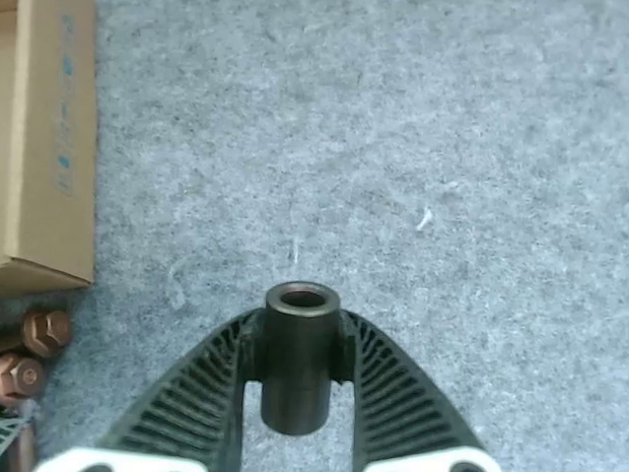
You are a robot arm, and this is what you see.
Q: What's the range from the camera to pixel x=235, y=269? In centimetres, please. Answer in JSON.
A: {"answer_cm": 20.2}
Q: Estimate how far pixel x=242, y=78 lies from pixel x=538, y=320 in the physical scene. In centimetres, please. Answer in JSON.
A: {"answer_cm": 17.5}
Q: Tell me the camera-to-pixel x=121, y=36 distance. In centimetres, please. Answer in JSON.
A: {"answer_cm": 23.8}
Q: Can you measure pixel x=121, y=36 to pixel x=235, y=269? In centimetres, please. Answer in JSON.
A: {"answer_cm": 13.9}
